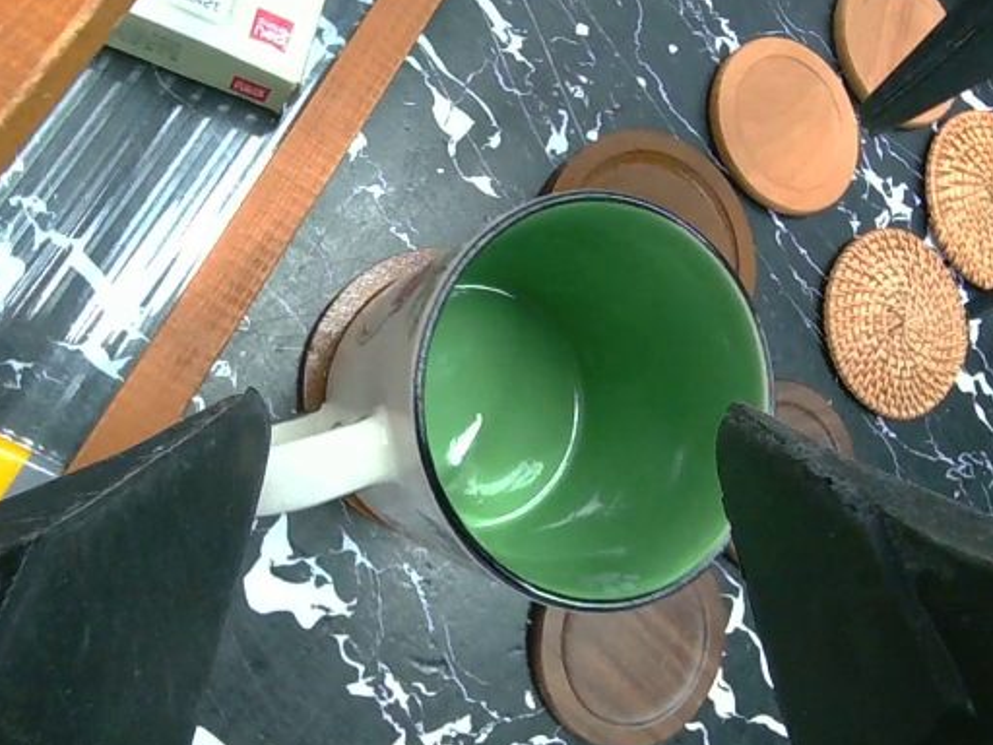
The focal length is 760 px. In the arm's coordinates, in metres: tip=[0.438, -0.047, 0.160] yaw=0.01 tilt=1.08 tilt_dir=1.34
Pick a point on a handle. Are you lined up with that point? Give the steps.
Handle: at (324, 456)
Where the gripper would land if it went straight down: (338, 431)
Gap right in the picture ≈ -0.024 m
Gap up in the picture ≈ -0.007 m
Picture right, in the arm's axes = (cos(yaw), sin(yaw)) = (cos(0.01), sin(0.01)) = (1.000, 0.010)
Picture up, in the arm's axes = (-sin(yaw), cos(yaw)) = (-0.010, 1.000)
Move = gap right × picture right + gap up × picture up = -0.024 × (1.000, 0.010) + (-0.007) × (-0.010, 1.000) = (-0.024, -0.007) m
Target = tip + move = (0.438, -0.047) + (-0.024, -0.007) = (0.414, -0.054) m
Length of the move = √((-0.024)² + (-0.007)²) = 0.025 m
Lined up (within 0.02 m)? 0.025 ≥ 0.02, so no
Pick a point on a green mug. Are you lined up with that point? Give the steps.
Green mug: at (532, 396)
Where the gripper would land if it went straight down: (338, 431)
Gap right in the picture ≈ 0.066 m
Gap up in the picture ≈ 0.013 m
Picture right, in the arm's axes = (cos(yaw), sin(yaw)) = (cos(0.01), sin(0.01)) = (1.000, 0.010)
Picture up, in the arm's axes = (-sin(yaw), cos(yaw)) = (-0.010, 1.000)
Move = gap right × picture right + gap up × picture up = 0.066 × (1.000, 0.010) + 0.013 × (-0.010, 1.000) = (0.066, 0.014) m
Target = tip + move = (0.438, -0.047) + (0.066, 0.014) = (0.504, -0.033) m
Length of the move = √(0.066² + 0.014²) = 0.067 m
Lined up (within 0.02 m)? 0.067 ≥ 0.02, so no
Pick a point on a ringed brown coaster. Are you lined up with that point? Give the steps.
Ringed brown coaster: at (893, 311)
Where the gripper would land if it went straight down: (338, 431)
Gap right in the picture ≈ 0.279 m
Gap up in the picture ≈ 0.064 m
Picture right, in the arm's axes = (cos(yaw), sin(yaw)) = (cos(0.01), sin(0.01)) = (1.000, 0.010)
Picture up, in the arm's axes = (-sin(yaw), cos(yaw)) = (-0.010, 1.000)
Move = gap right × picture right + gap up × picture up = 0.279 × (1.000, 0.010) + 0.064 × (-0.010, 1.000) = (0.278, 0.067) m
Target = tip + move = (0.438, -0.047) + (0.278, 0.067) = (0.716, 0.020) m
Length of the move = √(0.278² + 0.067²) = 0.286 m
Lined up (within 0.02 m)? 0.286 ≥ 0.02, so no
